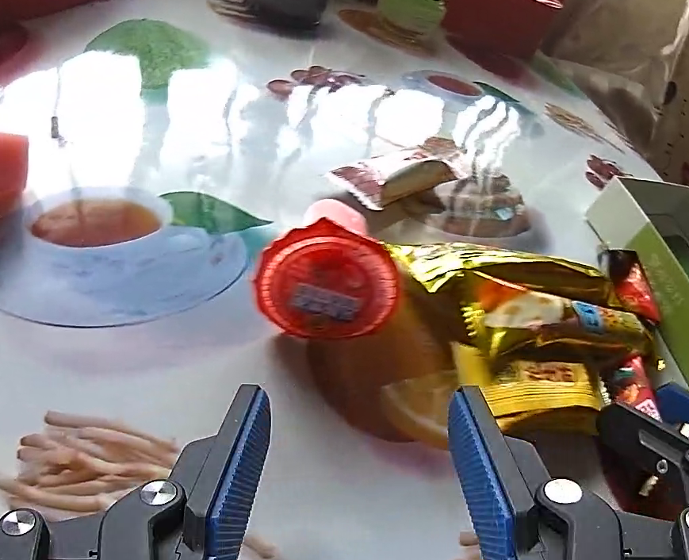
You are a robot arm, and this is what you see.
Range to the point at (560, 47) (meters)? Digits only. 0.728
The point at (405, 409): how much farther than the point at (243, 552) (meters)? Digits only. 0.046
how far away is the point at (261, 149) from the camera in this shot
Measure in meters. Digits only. 0.227
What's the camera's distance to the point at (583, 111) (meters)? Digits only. 0.439
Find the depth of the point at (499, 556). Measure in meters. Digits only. 0.071
